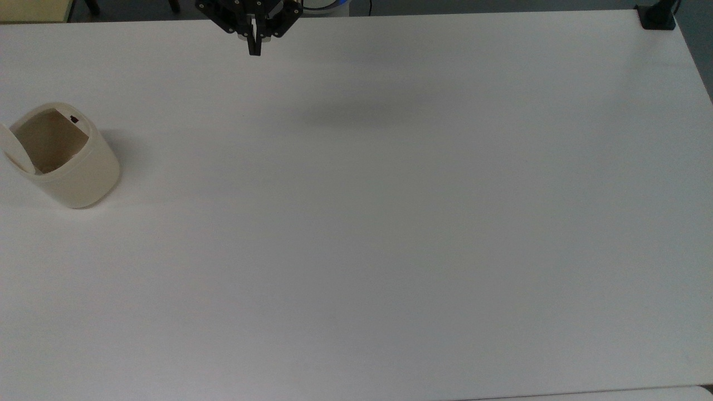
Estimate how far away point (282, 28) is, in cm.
62.0
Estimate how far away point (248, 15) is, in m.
0.604
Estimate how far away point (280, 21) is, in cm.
61.1
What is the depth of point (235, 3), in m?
0.574
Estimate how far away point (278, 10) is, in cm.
62.3
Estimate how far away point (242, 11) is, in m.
0.587
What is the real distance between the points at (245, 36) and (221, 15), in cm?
3.9
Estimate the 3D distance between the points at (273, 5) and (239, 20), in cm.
4.7
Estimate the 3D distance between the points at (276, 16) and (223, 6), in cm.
6.4
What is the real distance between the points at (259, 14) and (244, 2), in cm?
2.2
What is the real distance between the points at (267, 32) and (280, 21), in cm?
3.2
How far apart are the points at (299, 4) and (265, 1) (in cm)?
4.0
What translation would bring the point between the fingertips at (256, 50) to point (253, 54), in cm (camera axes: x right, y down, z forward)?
-0.3, 0.8, -0.8
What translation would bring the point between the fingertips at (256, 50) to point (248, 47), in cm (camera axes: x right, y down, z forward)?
-0.8, 0.0, -1.6
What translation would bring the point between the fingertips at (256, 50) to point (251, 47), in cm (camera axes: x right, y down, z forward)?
-0.2, 0.2, -2.2
